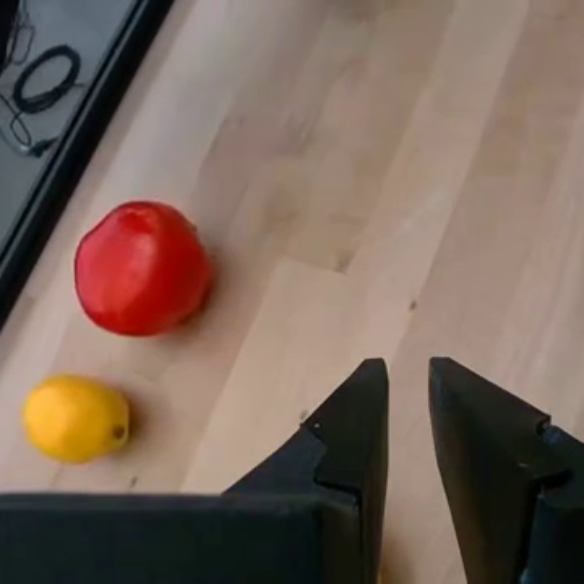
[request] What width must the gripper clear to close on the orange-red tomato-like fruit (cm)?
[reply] 7.5
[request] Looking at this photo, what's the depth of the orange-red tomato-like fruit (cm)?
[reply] 29.5
